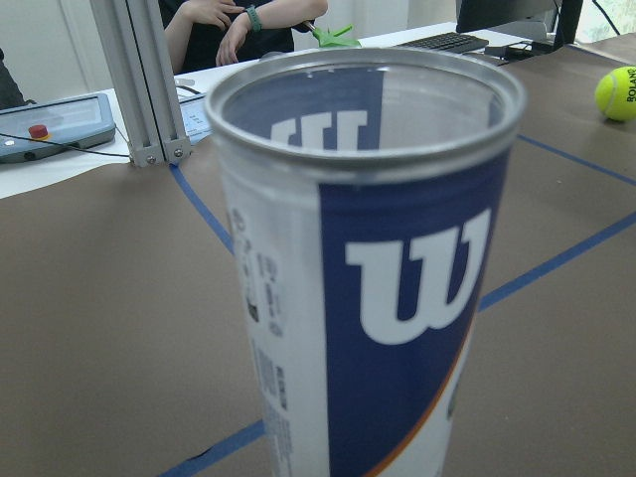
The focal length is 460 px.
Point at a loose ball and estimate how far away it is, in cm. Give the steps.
Pixel: (618, 90)
Endpoints: (615, 69), (615, 121)
Apparent span = 121 - 69 = 52 px
Physical span ~ 6.7 cm
Distance = focal length * physical span / apparent span = 460 * 6.7 / 52 = 59.3 cm
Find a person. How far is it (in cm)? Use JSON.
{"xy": [239, 25], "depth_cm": 131.5}
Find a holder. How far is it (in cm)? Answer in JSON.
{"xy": [378, 298], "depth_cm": 10.2}
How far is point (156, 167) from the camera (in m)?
0.548
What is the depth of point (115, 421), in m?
0.280
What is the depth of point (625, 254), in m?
0.389
